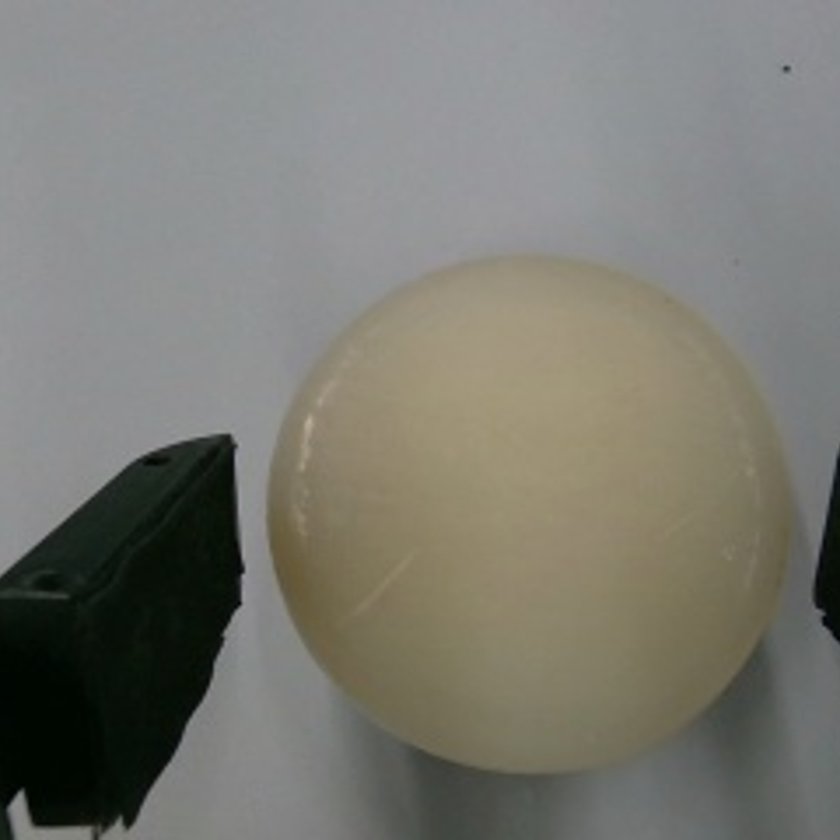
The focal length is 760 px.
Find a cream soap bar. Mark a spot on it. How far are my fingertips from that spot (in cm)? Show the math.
Where the fingertips would meet: at (514, 463), depth ≈ 11.2 cm
Cream soap bar: at (526, 512), depth ≈ 8.7 cm
Forward = object depth - fingertip depth = 8.7 - 11.2 = -2.5 cm
Right of the fingertips ≈ -0.1 cm
Down from the fingertips ≈ 0.4 cm
Distance = sqrt(forward^2 + right^2 + down^2) = sqrt((-2.5)^2 + (-0.1)^2 + 0.4^2) = 2.5 cm
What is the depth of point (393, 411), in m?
0.091
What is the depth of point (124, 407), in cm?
13.2
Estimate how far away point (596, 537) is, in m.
0.086
